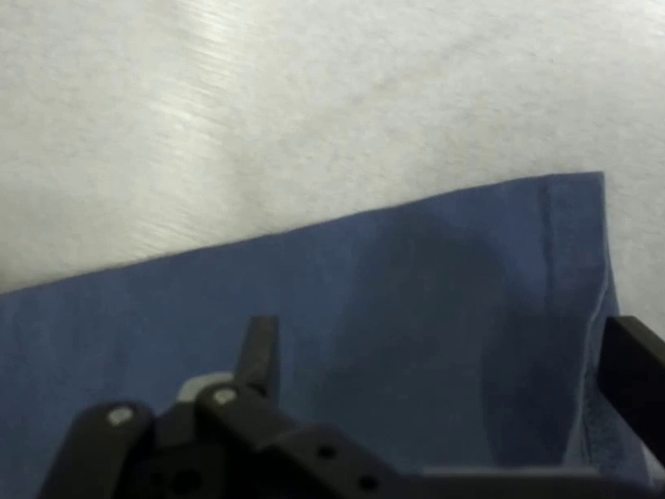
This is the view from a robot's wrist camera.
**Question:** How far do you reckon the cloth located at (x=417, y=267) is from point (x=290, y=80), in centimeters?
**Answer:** 7.3 centimeters.

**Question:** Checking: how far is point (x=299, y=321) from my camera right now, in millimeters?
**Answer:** 204 millimeters.

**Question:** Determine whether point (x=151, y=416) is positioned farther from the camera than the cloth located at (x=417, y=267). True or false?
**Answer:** False.

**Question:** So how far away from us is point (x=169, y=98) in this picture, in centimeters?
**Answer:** 19.9 centimeters.

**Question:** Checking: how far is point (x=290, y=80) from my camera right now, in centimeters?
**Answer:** 19.2 centimeters.

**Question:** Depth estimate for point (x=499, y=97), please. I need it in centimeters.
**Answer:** 18.4 centimeters.

